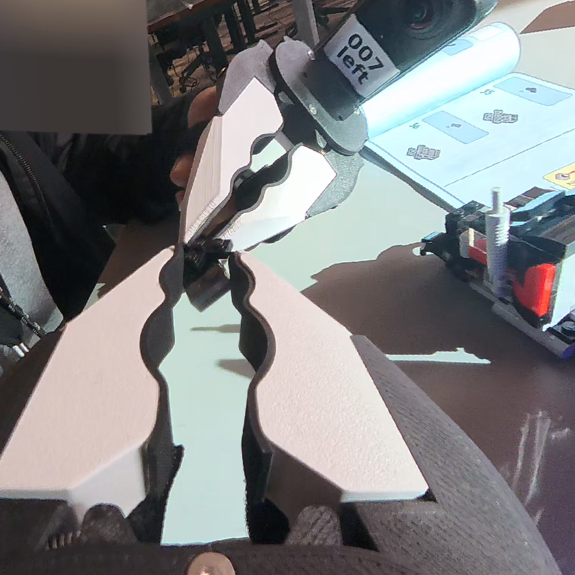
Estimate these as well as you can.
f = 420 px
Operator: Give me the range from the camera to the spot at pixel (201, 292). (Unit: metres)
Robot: 0.139
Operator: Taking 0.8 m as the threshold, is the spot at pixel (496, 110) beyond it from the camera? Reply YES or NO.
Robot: NO
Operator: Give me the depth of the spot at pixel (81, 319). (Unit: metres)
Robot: 0.091
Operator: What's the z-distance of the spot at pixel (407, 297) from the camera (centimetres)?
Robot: 23.2
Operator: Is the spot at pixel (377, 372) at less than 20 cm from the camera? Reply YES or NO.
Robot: YES
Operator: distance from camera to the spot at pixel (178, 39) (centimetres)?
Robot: 252.4
